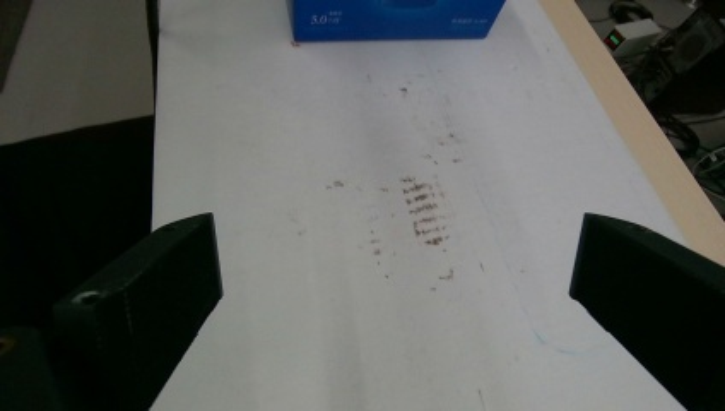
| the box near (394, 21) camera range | 42.4 cm. |
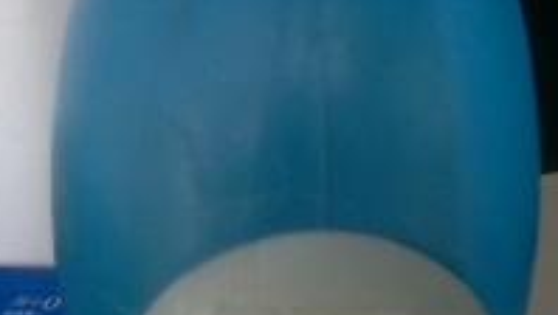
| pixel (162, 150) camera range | 8.1 cm. |
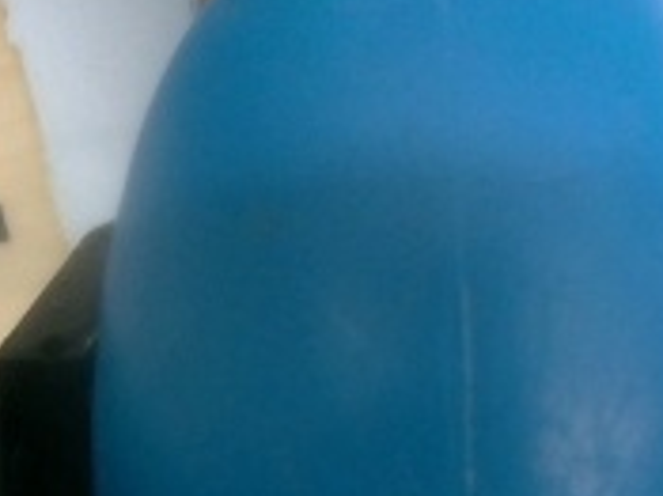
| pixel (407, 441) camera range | 6.3 cm. |
